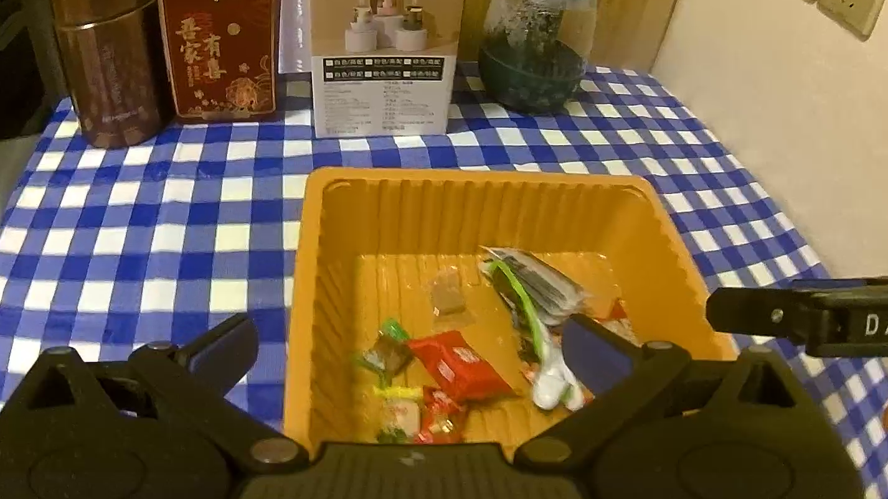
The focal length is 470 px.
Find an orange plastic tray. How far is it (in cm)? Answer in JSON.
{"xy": [486, 190], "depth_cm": 33.6}
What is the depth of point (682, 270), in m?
0.289
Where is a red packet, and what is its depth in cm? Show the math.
Position in the image: (461, 368)
Edges: (438, 388), (476, 352)
Span in the image = sqrt((476 - 438)^2 + (388 - 352)^2) = 52 px
Actual span ≈ 3.1 cm
Depth = focal length * actual span / span in the image = 470 * 3.1 / 52 = 28.0 cm
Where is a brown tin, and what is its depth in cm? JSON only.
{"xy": [106, 40], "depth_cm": 33.3}
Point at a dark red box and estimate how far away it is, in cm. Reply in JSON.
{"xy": [222, 43], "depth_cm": 38.7}
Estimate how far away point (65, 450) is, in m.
0.048
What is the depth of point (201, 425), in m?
0.063
